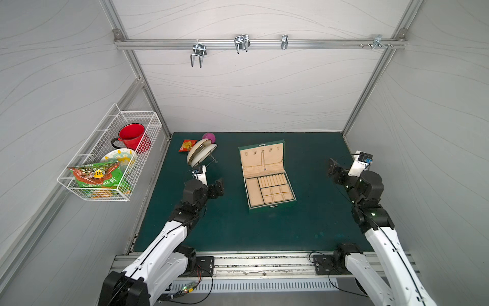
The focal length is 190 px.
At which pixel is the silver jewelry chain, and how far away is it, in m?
(265, 170), 0.965 m
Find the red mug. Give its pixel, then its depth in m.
(134, 137), 0.666 m
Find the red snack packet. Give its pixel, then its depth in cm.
(187, 144), 114.8 cm
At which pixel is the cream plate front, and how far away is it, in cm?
(209, 150), 91.4 cm
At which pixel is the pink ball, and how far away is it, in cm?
(210, 136), 114.5 cm
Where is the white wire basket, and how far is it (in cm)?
(133, 135), 67.3 cm
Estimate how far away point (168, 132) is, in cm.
123.7
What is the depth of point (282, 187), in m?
0.94
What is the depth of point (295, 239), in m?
0.83
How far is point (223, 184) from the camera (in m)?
0.81
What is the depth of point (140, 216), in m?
0.94
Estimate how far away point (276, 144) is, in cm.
90.7
